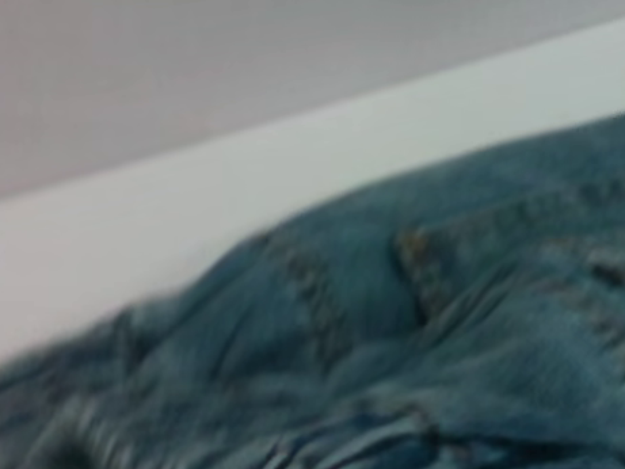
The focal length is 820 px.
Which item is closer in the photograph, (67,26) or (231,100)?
(67,26)

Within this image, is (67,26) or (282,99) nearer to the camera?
(67,26)

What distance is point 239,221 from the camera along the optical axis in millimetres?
295

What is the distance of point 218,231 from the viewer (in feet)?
0.956

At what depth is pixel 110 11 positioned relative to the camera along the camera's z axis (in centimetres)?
27.3

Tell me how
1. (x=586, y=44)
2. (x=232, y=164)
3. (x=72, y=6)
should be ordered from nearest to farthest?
(x=72, y=6) → (x=232, y=164) → (x=586, y=44)

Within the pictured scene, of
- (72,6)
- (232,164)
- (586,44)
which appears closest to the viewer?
(72,6)

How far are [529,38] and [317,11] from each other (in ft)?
0.383

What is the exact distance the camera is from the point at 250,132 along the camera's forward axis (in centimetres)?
32.9

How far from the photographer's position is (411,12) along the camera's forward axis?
1.098ft

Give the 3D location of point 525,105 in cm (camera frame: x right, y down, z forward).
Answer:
(8.9, -5.4, 34.2)

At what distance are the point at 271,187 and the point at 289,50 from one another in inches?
2.17

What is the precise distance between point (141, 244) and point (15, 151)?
0.183ft

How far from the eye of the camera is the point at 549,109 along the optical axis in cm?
34.1

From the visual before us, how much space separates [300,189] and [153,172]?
0.055 meters

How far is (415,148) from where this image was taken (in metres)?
0.323

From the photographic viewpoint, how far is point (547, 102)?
0.344m

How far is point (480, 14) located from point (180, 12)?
13.7 centimetres

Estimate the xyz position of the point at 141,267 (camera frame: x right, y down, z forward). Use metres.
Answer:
(-0.057, 0.011, 0.279)

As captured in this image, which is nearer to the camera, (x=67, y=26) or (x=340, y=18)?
(x=67, y=26)

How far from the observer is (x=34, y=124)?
29.0cm

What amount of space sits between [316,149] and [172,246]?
7.1 centimetres

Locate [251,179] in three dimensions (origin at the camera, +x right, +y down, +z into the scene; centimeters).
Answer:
(-2.3, -2.1, 31.0)
